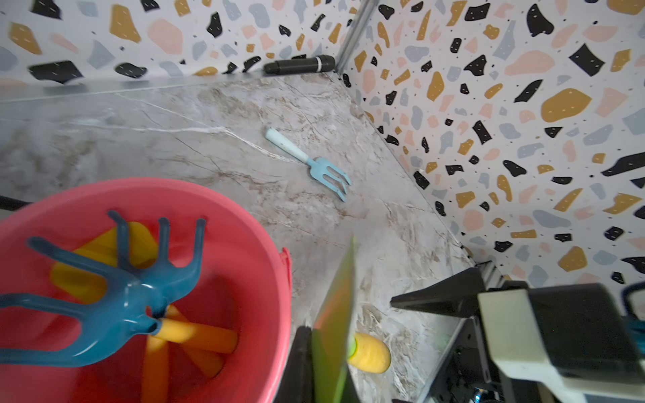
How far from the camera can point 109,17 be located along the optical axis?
1.125 feet

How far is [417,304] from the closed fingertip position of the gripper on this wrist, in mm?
141

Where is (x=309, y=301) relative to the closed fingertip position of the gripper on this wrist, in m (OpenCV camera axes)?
(-0.016, 0.095, 0.290)

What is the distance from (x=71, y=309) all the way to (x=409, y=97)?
0.735 meters

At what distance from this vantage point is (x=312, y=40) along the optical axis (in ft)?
1.979

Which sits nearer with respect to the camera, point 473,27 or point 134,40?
point 134,40

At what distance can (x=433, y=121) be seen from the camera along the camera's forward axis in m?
0.612

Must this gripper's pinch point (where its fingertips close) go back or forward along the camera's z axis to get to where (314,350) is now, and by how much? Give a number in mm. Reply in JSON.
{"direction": "back", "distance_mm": 19}

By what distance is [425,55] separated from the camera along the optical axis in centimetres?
56.6

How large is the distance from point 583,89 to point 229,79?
70.2cm

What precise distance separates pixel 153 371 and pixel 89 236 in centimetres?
15.0

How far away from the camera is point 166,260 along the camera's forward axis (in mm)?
228

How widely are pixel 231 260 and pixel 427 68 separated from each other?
2.057 ft

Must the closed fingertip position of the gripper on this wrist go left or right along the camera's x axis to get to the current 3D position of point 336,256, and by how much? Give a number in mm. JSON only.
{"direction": "right", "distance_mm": 35}

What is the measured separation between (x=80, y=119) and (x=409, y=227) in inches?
25.72

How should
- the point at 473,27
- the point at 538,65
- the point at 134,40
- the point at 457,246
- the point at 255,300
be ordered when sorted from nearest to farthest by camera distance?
1. the point at 255,300
2. the point at 134,40
3. the point at 538,65
4. the point at 473,27
5. the point at 457,246

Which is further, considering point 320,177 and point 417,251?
point 417,251

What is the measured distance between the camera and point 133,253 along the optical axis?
217 millimetres

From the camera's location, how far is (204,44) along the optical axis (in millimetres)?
452

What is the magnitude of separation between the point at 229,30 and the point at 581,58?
0.664 m

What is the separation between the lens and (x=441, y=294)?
0.625ft

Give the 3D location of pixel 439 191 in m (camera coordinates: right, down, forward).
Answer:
(0.361, -0.050, 0.675)

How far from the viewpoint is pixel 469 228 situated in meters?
0.657

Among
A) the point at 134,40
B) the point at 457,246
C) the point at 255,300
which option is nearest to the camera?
the point at 255,300

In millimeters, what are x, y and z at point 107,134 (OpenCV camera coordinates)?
(-334, -113, 357)

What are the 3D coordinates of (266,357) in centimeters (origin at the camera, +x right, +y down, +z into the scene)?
(-4.4, 11.6, 19.0)
